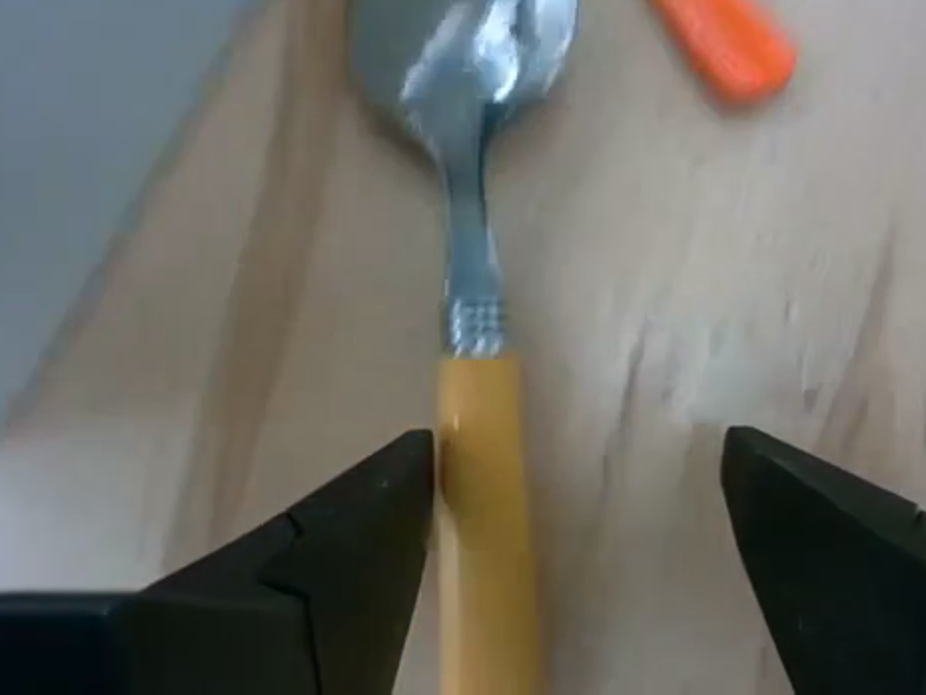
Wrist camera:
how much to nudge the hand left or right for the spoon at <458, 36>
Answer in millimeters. left: 22 mm
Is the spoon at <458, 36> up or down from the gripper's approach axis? up
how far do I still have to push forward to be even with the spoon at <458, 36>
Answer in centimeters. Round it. 3 cm
